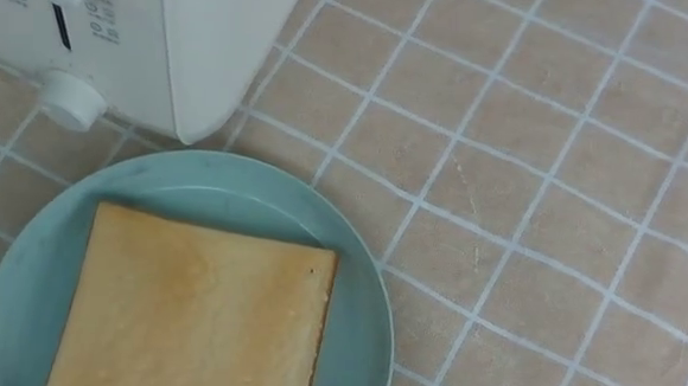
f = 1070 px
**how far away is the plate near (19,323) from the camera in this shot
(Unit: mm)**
Roughly 489 mm.

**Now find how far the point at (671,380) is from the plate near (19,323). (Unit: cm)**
approx 30.0 cm

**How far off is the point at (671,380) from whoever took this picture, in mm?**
About 506 mm.

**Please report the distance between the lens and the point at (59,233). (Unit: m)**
Estimated at 0.508 m.

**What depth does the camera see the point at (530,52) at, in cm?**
Maybe 58.0 cm.

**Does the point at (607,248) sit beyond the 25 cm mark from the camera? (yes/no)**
yes

